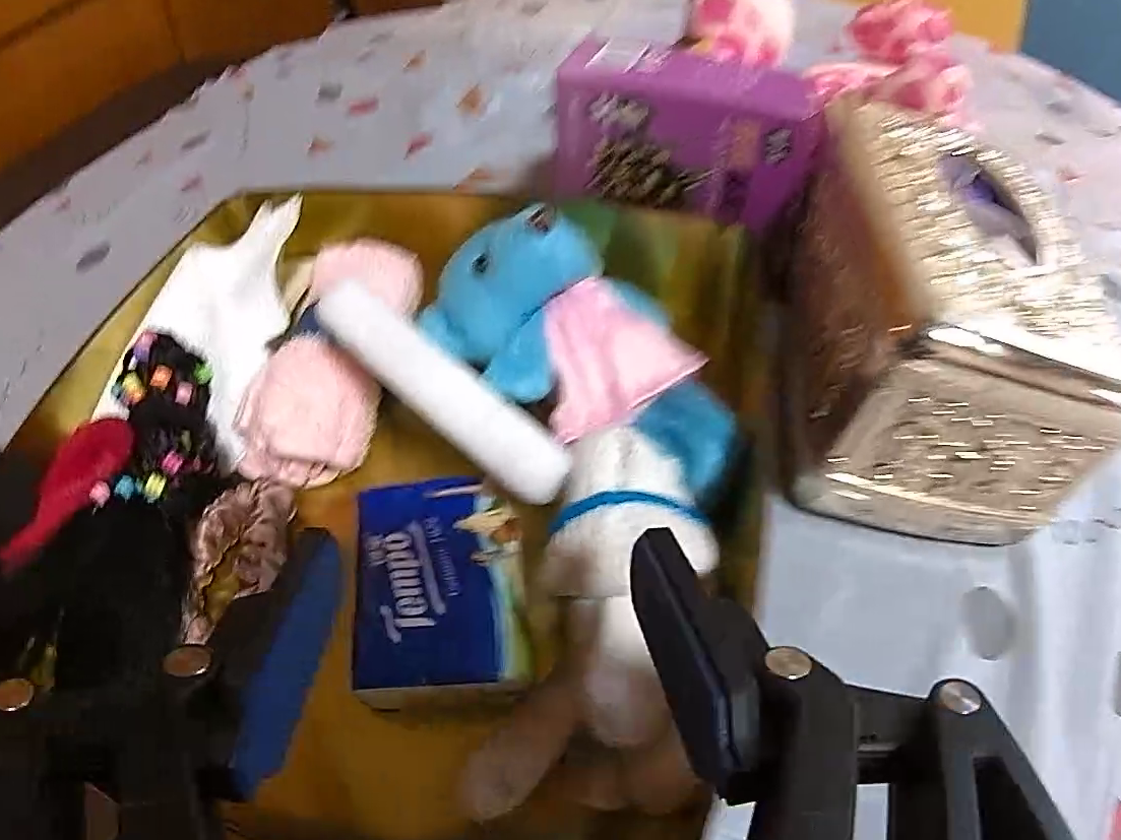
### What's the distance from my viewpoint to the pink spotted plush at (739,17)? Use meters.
0.300 m

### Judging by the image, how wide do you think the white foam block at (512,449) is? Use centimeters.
2.0 cm

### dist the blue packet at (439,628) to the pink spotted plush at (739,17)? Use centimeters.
34.9 cm

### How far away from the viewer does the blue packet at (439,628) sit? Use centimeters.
17.0 cm

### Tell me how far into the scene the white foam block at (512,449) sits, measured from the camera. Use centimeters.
18.1 cm

